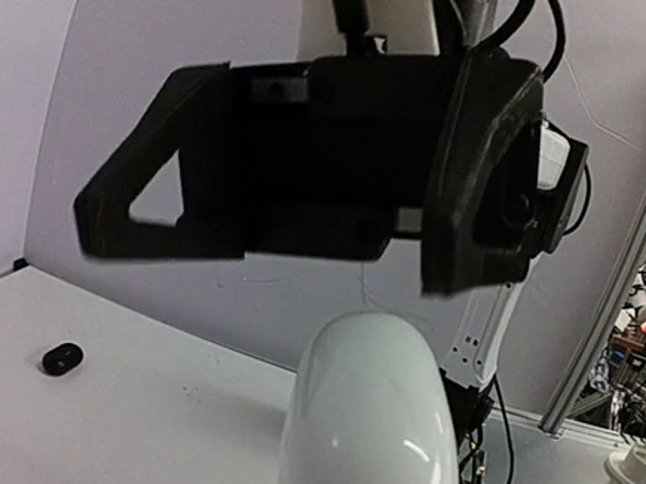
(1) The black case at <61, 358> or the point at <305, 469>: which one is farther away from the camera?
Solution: black case at <61, 358>
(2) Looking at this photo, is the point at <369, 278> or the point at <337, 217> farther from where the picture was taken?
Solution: point at <369, 278>
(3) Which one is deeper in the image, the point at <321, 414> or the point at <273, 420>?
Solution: point at <273, 420>
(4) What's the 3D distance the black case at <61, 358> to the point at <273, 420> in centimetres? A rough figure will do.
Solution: 30
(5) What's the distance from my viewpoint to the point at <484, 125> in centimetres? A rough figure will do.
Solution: 10
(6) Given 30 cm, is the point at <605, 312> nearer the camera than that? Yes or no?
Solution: No.
